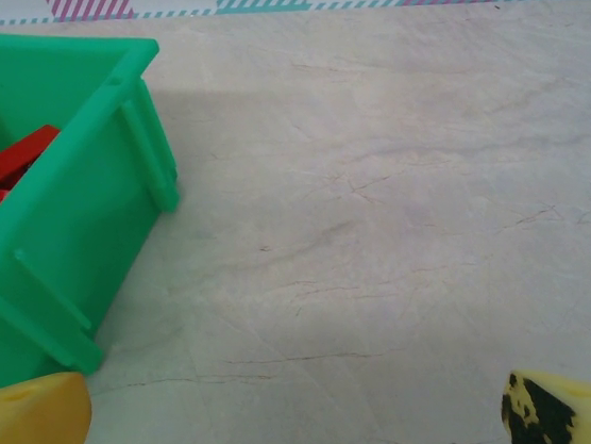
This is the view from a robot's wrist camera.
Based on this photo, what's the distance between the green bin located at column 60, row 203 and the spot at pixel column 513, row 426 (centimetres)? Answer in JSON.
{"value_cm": 14.8}
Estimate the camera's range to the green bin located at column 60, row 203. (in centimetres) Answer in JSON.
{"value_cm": 14.2}
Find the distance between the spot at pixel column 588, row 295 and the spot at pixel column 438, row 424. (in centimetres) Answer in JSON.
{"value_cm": 8.9}
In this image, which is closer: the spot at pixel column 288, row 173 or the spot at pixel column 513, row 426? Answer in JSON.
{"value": "spot at pixel column 513, row 426"}
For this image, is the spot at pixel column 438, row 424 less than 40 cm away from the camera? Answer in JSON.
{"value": true}
